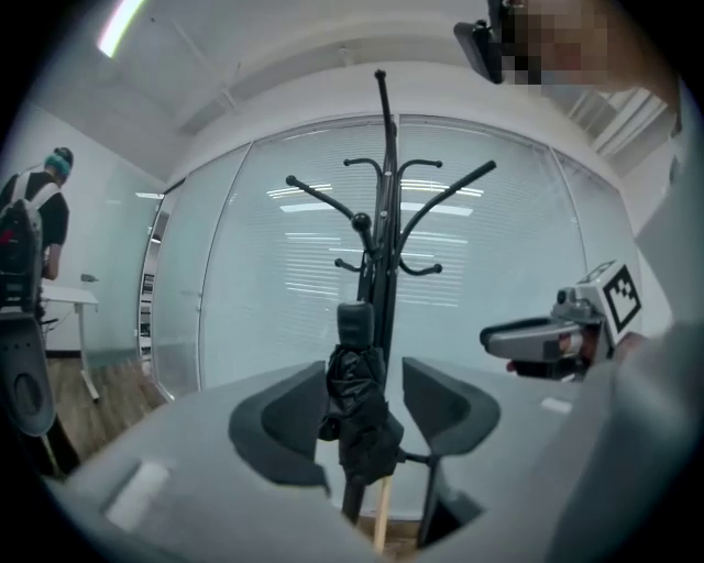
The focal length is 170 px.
Depth reading at the black coat rack at (x=383, y=219)? Tell me briefly.
Answer: The black coat rack at (x=383, y=219) sits 0.285 metres from the camera.
Depth of point (x=297, y=331) from the viewer? Tell me briefly.
Answer: Seen from the camera, point (x=297, y=331) lies at a depth of 0.735 metres.
Point (x=473, y=264) — depth? Tell me briefly.
Answer: Seen from the camera, point (x=473, y=264) lies at a depth of 0.651 metres.
What distance is point (x=504, y=316) from the camera at? Tell me briefly.
Answer: The distance between the lens and point (x=504, y=316) is 0.585 metres.
the depth at point (x=255, y=295)? Tell me briefly.
Answer: The camera sees point (x=255, y=295) at a depth of 0.810 metres.
Need the farther of point (x=237, y=271) and point (x=317, y=320) from the camera. Tell me briefly.
Answer: Between point (x=237, y=271) and point (x=317, y=320), the greater distance from the camera belongs to point (x=237, y=271).
